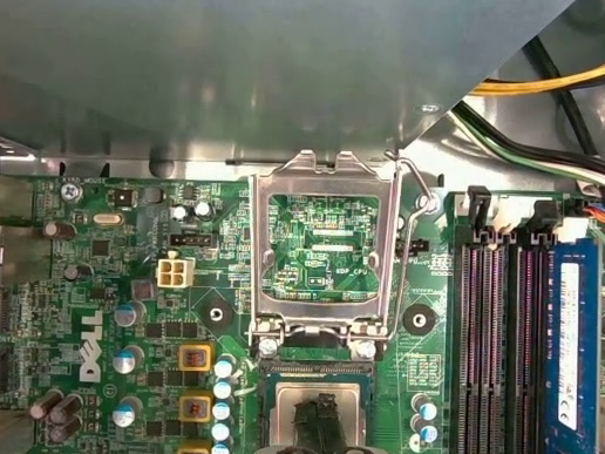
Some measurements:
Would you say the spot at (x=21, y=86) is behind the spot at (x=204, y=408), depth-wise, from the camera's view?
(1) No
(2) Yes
(1)
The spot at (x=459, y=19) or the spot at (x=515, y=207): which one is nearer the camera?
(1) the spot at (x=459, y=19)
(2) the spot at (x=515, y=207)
(1)
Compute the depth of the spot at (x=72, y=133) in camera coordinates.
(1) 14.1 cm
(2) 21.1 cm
(1)
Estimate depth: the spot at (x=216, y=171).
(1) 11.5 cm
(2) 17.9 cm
(2)
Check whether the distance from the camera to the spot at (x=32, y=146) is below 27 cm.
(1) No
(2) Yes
(2)
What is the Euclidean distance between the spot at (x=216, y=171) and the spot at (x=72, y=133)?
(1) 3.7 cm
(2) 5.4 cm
(2)
